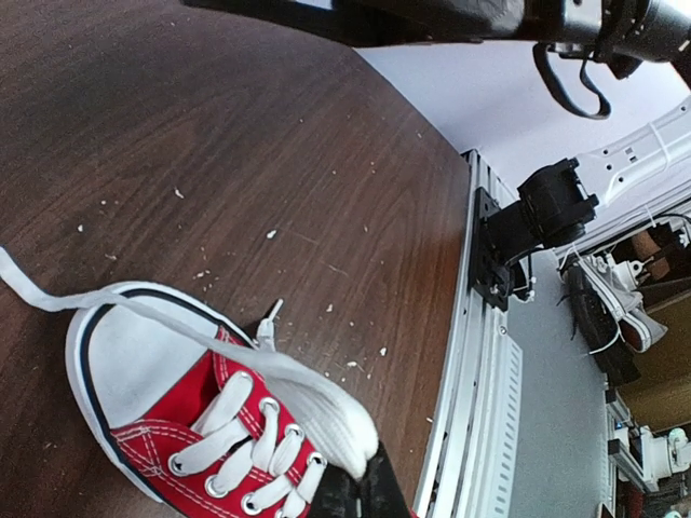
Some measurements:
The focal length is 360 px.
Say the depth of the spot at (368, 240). 30.6cm
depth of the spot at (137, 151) 19.6cm
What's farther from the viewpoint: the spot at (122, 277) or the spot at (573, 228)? the spot at (573, 228)
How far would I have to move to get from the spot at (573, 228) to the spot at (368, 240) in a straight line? 23.2cm
